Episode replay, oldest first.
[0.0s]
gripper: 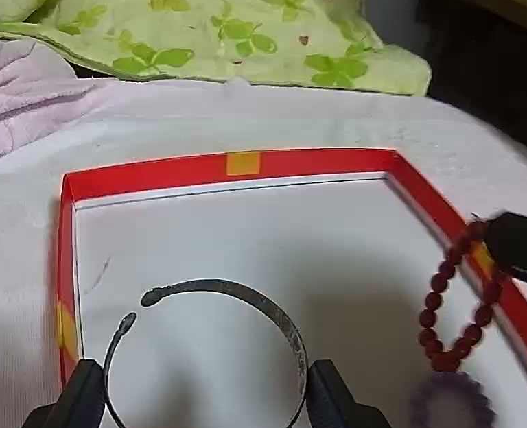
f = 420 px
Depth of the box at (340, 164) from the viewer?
About 33.7 centimetres.
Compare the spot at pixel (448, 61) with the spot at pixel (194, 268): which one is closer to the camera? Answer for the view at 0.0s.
The spot at pixel (194, 268).
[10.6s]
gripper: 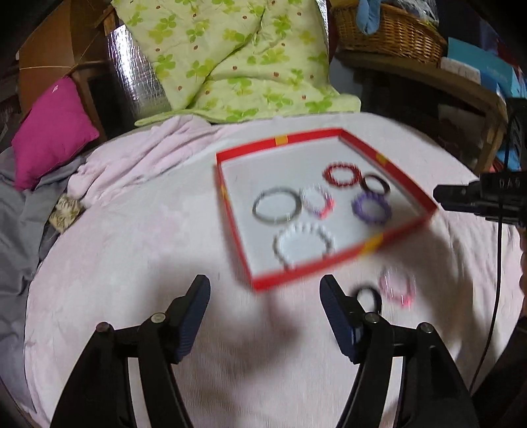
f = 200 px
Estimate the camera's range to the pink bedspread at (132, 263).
About 23.1 centimetres.
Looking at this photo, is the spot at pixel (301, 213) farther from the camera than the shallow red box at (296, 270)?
Yep.
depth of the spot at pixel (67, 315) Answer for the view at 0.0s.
About 18.0 centimetres.
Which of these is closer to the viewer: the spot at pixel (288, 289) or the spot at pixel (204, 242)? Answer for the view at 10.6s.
The spot at pixel (288, 289).
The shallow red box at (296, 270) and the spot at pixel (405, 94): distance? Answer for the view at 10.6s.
About 107.5 centimetres.
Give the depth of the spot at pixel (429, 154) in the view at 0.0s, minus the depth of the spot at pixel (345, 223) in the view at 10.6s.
22.1 centimetres.
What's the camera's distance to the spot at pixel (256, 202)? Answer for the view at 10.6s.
About 27.1 centimetres.
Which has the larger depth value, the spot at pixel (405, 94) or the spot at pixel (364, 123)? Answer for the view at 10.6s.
The spot at pixel (405, 94).
